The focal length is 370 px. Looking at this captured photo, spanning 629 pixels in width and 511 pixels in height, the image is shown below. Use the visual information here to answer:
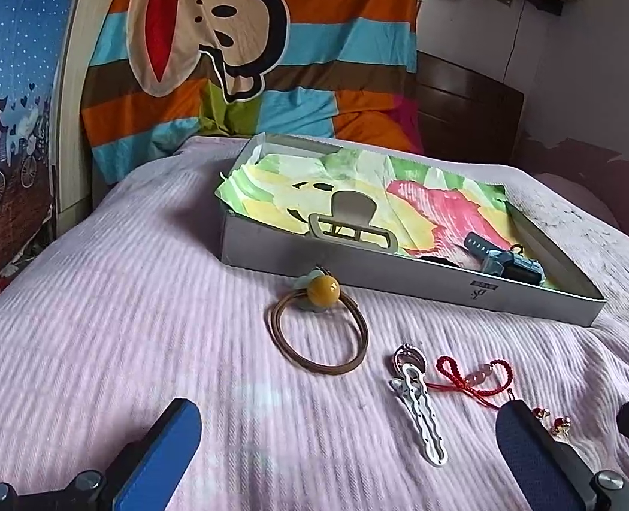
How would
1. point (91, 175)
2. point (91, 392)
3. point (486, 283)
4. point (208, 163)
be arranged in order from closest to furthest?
point (91, 392) < point (486, 283) < point (208, 163) < point (91, 175)

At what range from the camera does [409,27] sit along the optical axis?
1.367 m

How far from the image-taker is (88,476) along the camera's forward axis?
0.206ft

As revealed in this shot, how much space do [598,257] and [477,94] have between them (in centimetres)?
146.5

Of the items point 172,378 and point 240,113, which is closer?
point 172,378

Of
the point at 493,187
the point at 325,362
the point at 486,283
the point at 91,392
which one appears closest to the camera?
the point at 91,392

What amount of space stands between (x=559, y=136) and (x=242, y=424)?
180.2 cm

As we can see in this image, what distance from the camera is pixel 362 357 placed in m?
0.180

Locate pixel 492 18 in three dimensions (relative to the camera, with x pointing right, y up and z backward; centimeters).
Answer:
(83.6, 122.9, -141.2)

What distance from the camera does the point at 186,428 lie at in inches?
3.87

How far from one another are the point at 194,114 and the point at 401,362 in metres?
1.187

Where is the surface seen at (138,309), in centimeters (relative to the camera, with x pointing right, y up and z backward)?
(-8.0, -2.2, -15.2)

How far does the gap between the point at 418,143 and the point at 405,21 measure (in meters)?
0.577

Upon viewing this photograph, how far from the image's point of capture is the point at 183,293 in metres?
0.173

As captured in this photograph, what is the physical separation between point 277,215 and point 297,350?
5.88 inches

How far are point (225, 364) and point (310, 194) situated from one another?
9.62 inches

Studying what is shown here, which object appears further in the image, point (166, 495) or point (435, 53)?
point (435, 53)

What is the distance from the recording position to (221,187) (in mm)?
218

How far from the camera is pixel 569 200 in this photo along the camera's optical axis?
1.031 meters

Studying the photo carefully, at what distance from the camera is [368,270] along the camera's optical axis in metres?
0.233

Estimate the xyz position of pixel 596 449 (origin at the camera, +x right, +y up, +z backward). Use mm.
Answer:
(173, -115, -154)

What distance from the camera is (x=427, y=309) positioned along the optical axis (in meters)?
0.233

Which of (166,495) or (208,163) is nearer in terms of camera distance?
(166,495)
